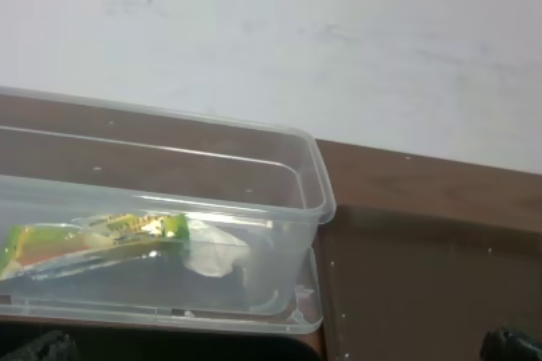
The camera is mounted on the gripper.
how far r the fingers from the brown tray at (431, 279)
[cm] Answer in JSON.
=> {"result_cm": 32.7}
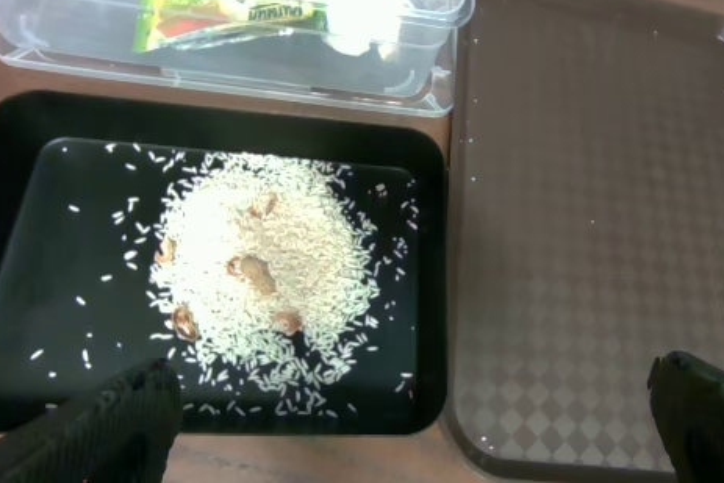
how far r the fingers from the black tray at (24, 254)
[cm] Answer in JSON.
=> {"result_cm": 30.5}
